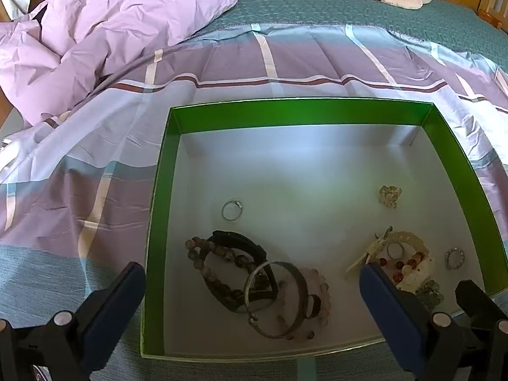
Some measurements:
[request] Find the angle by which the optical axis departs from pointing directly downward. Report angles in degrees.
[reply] 32
